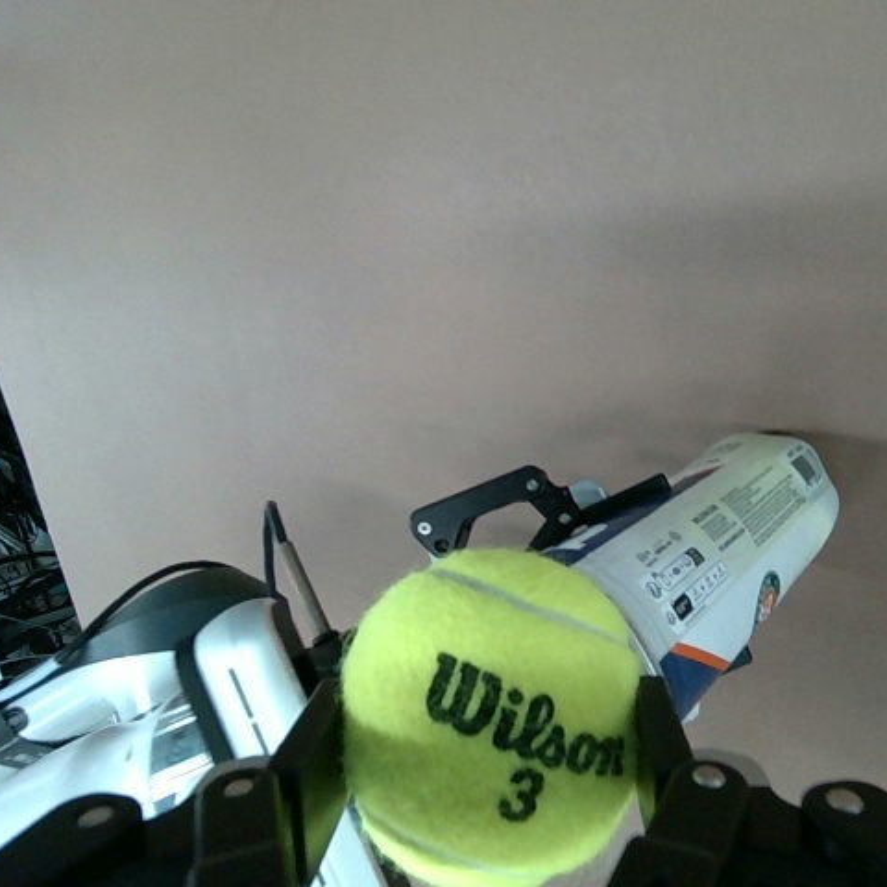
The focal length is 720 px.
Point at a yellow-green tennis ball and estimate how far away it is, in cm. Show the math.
Position in the image: (492, 666)
Endpoints: (346, 717), (632, 717)
Size in the image = 632 − 346 = 286 px
True size ≈ 5.3 cm
Depth = focal length × true size / size in the image = 720 × 5.3 / 286 = 13.3 cm
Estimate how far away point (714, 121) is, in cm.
35.5
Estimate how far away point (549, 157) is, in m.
0.417
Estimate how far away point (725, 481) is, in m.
0.303
